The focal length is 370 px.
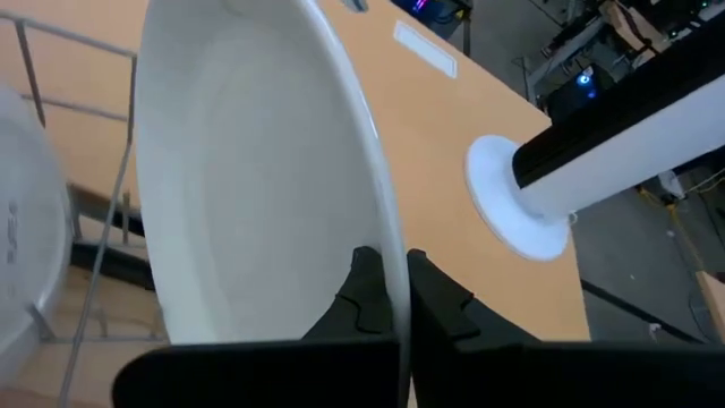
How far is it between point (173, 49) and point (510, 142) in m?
0.788

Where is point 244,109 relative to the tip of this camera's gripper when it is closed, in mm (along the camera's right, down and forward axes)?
(-65, -60, 48)

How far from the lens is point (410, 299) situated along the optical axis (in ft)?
0.263

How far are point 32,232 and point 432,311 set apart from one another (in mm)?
373

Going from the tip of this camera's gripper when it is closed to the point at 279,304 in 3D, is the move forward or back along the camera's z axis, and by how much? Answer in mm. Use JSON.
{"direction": "forward", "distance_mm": 51}

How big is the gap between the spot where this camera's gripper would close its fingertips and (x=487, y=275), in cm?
55.2

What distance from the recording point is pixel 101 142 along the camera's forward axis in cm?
38.1

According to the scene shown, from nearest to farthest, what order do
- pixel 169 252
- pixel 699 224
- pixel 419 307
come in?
pixel 419 307
pixel 169 252
pixel 699 224

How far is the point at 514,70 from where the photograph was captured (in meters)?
3.026

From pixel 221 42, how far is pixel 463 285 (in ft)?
1.675

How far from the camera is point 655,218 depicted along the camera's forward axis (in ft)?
10.900

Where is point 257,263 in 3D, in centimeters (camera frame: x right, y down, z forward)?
(-5.2, 2.7, 16.8)

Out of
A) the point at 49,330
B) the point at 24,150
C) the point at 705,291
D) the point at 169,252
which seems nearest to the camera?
the point at 169,252

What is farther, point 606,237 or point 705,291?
point 606,237

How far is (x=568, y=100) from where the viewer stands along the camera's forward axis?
2.935m

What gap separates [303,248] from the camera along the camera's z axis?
0.147 meters

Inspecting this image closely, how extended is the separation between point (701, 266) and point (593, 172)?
12.813ft

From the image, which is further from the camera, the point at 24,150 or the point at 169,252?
the point at 24,150

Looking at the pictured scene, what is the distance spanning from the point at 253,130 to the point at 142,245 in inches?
10.30

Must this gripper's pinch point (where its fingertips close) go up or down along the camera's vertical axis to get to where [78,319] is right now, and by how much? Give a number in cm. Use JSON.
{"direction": "down", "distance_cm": 7.8}

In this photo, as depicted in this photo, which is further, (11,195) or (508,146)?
(508,146)

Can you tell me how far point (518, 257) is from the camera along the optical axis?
0.685 metres

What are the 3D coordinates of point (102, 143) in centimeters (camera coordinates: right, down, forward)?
(-28.0, -6.5, 38.0)

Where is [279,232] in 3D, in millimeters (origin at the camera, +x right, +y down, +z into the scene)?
(-39, 12, 156)

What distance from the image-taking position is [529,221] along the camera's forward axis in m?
0.729

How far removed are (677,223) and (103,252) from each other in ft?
15.047

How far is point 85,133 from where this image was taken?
0.376m
